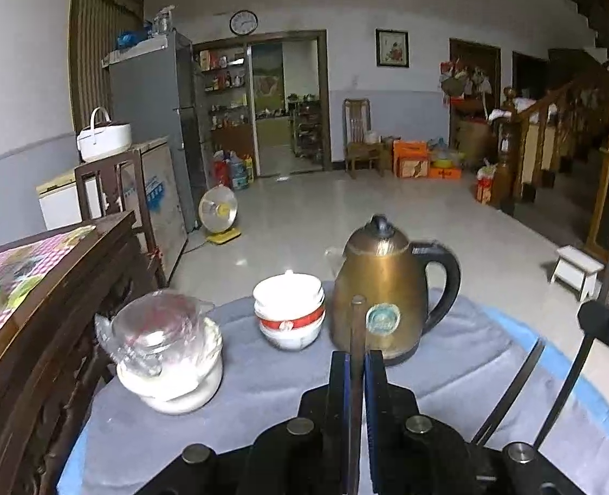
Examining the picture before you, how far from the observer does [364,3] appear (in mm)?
3624

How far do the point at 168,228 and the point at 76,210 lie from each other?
33.77 inches

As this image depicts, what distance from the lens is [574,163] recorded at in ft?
7.986

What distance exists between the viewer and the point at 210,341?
47.8cm

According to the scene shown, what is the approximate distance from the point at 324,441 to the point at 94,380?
65.9 centimetres

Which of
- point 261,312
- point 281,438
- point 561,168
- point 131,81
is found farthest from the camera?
point 561,168

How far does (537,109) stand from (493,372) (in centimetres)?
303.4

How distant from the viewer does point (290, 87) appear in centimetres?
448.0

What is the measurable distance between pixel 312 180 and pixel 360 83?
60.74 inches

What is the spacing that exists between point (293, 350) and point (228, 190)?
2201 mm

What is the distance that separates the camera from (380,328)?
477 millimetres

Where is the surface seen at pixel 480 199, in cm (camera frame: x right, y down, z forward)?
(178.4, -52.1, 304.7)

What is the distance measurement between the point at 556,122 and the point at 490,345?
3169 mm

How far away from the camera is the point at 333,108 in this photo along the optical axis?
4279 mm

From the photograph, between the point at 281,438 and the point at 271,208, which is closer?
the point at 281,438

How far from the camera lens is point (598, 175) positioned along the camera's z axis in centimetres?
205.0

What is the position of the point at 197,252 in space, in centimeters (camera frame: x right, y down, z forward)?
(-83.8, 3.2, 251.1)

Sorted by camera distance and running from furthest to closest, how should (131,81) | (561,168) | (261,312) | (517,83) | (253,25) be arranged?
(517,83)
(253,25)
(561,168)
(131,81)
(261,312)

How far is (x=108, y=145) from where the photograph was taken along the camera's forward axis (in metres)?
1.473

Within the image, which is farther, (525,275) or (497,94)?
(497,94)

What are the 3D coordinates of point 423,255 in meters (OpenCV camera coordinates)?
(0.182, 0.011, 0.487)

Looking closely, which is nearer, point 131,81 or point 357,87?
point 131,81

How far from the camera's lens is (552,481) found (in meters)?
0.042
